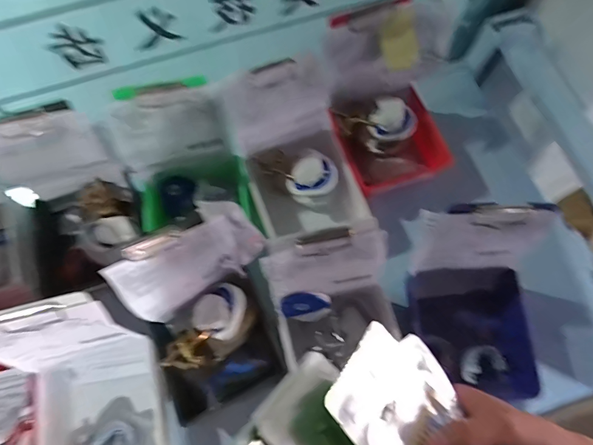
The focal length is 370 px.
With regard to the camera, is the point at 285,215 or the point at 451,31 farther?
the point at 451,31

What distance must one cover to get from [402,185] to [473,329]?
0.233 meters

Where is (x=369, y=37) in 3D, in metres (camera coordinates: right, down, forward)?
(0.101, -0.257, 0.513)

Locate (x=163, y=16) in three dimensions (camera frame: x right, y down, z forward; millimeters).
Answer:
(-166, -258, 460)

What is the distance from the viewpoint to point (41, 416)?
0.470m

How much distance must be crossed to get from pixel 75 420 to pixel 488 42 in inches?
35.65

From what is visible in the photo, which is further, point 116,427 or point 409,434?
point 116,427

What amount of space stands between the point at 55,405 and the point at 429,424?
1.642 ft

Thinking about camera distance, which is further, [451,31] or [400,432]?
[451,31]

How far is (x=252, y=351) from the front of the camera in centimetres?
51.8

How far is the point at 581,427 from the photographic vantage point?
1266 millimetres

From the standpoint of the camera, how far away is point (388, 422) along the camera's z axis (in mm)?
278

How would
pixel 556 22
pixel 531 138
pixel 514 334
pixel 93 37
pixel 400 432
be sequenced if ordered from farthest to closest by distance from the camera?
pixel 531 138
pixel 556 22
pixel 514 334
pixel 93 37
pixel 400 432

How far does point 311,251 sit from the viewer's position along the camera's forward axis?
0.416m

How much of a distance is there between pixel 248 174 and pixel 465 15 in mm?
506

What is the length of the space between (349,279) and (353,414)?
0.221m

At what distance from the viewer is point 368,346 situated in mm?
296

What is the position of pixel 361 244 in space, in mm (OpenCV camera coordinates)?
(73, 24, 413)

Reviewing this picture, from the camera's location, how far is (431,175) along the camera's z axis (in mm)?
588

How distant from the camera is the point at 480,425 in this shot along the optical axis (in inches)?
10.82

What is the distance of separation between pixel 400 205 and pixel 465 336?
0.707ft

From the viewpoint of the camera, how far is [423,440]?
281 millimetres

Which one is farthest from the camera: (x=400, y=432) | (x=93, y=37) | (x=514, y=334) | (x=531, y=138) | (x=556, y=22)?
(x=531, y=138)
